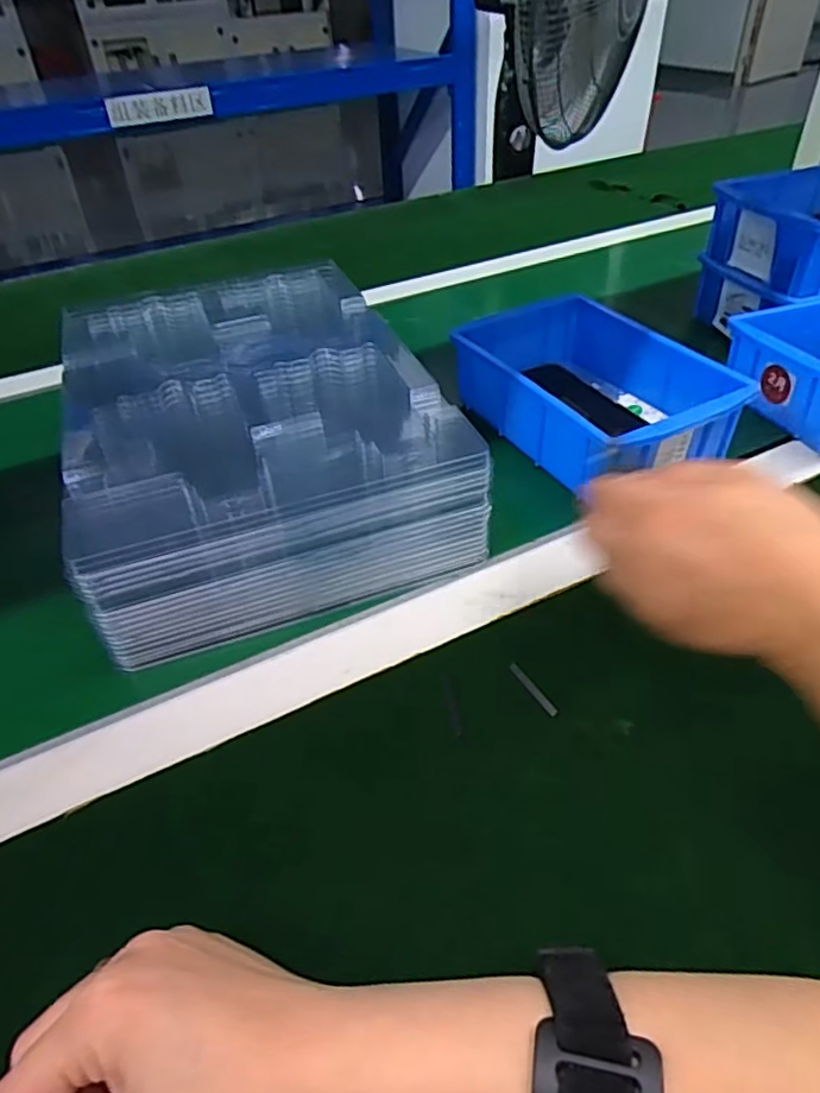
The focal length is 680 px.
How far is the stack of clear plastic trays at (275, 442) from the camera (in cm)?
47.1
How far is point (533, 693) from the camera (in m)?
0.350
